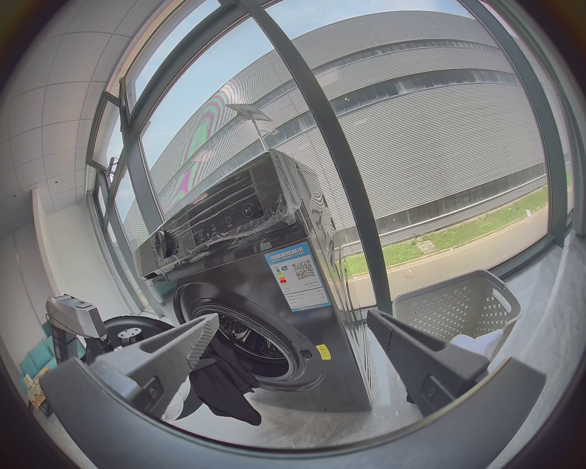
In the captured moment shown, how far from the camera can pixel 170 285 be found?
347 millimetres

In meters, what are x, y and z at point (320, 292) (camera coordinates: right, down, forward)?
(0.045, 0.089, 0.230)

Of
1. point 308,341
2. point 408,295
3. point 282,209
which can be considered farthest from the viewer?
point 408,295

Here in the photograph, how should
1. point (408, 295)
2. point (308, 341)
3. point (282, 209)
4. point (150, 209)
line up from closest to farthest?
point (282, 209) → point (308, 341) → point (408, 295) → point (150, 209)

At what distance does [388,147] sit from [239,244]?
2.279 ft

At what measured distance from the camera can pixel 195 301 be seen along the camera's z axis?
1.126 feet

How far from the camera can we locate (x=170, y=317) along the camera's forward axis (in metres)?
0.422

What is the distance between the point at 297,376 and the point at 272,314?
0.830 ft

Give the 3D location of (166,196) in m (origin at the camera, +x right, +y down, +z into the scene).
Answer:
(-0.998, -0.300, 1.046)

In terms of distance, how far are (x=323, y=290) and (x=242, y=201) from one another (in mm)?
175

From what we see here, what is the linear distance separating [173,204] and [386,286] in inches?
56.56

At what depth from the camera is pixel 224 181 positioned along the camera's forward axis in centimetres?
21.7

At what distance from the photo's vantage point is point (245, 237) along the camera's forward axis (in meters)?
0.224

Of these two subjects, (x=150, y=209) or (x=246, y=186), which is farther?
(x=150, y=209)

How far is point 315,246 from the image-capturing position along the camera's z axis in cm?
22.2

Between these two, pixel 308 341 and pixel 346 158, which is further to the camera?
pixel 346 158

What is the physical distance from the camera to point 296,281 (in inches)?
9.21

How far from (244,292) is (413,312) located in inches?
21.73

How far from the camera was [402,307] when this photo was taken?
0.444 m

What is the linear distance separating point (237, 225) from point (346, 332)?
260mm

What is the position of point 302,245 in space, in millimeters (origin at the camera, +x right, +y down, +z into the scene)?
(15, 16, 213)

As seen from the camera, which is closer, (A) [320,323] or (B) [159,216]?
(A) [320,323]

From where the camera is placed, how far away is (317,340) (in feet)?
0.869
